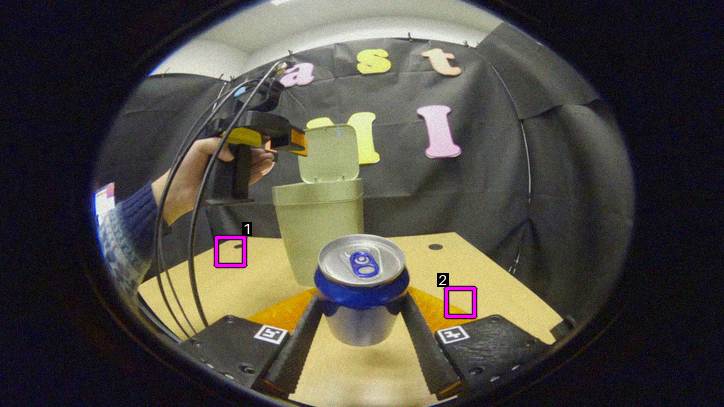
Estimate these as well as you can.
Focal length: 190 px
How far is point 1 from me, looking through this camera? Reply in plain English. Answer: Roughly 24.9 inches.
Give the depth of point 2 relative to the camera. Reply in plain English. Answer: About 11.8 inches.
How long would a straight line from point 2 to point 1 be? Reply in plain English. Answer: Around 34.8 inches, point to point.
